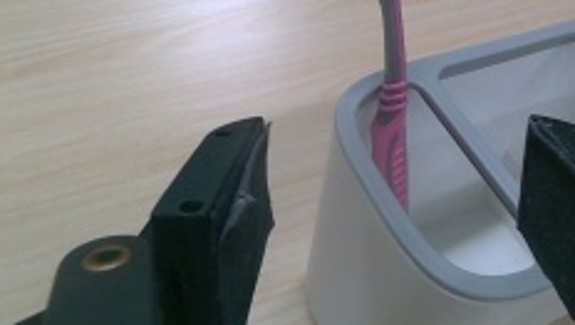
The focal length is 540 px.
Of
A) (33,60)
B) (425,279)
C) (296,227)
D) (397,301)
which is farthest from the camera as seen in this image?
(33,60)

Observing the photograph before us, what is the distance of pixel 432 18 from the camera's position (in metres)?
0.366

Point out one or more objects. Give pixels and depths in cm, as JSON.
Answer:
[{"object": "holder", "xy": [415, 321], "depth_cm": 14.6}]

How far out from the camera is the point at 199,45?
12.75 inches

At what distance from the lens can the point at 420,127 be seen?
17.1 centimetres

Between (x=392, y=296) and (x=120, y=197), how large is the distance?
15.4 cm

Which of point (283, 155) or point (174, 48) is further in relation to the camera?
point (174, 48)

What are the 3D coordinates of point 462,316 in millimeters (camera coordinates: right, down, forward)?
(43, 37, 130)

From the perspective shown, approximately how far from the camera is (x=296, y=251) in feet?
0.815

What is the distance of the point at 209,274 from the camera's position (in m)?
0.072

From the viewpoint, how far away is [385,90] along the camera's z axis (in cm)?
15.6

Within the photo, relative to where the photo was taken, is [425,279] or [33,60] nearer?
[425,279]

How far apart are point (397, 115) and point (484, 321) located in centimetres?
6.2

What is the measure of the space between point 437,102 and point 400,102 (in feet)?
0.037

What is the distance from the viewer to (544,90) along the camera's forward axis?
0.677 ft

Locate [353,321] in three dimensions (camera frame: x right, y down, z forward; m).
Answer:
(0.022, 0.053, 0.184)

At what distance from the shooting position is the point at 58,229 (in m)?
0.246

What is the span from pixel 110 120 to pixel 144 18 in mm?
83
